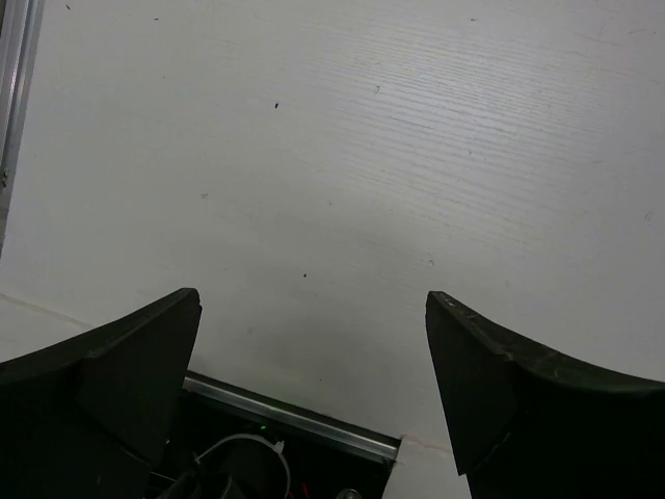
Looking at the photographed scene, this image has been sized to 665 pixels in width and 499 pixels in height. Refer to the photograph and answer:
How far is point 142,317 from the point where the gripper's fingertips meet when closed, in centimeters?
5.9

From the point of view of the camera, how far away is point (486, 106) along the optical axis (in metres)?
0.268

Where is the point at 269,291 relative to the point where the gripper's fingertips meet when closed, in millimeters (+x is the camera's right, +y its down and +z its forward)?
(-35, 11, 152)

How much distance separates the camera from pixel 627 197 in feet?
0.862

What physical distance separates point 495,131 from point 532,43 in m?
0.059

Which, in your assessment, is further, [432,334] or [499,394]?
[432,334]

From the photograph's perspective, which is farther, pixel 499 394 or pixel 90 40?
pixel 90 40

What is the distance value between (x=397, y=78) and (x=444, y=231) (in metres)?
0.108

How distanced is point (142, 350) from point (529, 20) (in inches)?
11.54

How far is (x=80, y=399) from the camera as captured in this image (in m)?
0.080

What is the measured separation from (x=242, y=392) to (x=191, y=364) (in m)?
0.045

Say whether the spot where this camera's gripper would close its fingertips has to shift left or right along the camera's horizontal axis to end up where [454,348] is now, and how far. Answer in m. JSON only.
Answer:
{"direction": "right", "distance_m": 0.042}

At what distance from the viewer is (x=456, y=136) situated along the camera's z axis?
272 millimetres

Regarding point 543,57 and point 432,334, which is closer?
point 432,334

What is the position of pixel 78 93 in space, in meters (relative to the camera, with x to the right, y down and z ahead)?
(-0.186, -0.121, 0.305)

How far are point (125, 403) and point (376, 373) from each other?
0.224 meters

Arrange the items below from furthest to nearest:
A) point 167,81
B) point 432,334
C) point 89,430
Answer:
point 167,81, point 432,334, point 89,430

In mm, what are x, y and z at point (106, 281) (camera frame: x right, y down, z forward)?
(-172, 22, 319)

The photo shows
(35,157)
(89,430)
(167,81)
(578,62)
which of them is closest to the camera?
(89,430)

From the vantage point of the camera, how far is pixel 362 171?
283 millimetres

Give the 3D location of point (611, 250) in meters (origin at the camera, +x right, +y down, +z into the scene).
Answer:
(0.190, -0.002, 0.268)

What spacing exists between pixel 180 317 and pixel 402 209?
18.8cm

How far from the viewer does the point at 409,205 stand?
0.281 metres

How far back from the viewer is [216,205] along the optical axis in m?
0.300

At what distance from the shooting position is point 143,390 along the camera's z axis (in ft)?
0.349

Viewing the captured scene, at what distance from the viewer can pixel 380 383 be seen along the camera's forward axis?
0.979ft

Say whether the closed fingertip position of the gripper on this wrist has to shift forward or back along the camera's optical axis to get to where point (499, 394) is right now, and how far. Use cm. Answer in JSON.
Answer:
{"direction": "back", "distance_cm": 6.4}
